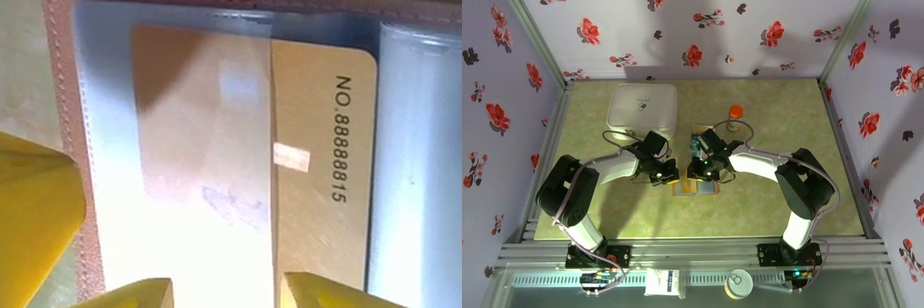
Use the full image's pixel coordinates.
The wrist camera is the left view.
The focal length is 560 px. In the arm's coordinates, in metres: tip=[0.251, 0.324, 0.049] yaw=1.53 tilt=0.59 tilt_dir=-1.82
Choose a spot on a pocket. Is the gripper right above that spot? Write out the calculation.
Pocket: pixel (216, 162)
Going straight down, the gripper lands at: (300, 223)
Gap right in the picture ≈ -0.020 m
Gap up in the picture ≈ 0.009 m
Picture right, in the arm's axes = (cos(yaw), sin(yaw)) = (cos(1.53), sin(1.53)) = (0.041, 0.999)
Picture up, in the arm's axes = (-sin(yaw), cos(yaw)) = (-0.999, 0.041)
Move = gap right · picture right + gap up · picture up = -0.020 · (0.041, 0.999) + 0.009 · (-0.999, 0.041) = (-0.010, -0.020) m
Target = tip + move = (0.251, 0.324) + (-0.010, -0.020) = (0.241, 0.304) m
Distance to move = √((-0.010)² + (-0.020)²) = 0.022 m
Lined up (within 0.02 m)? 0.022 ≥ 0.02, so no
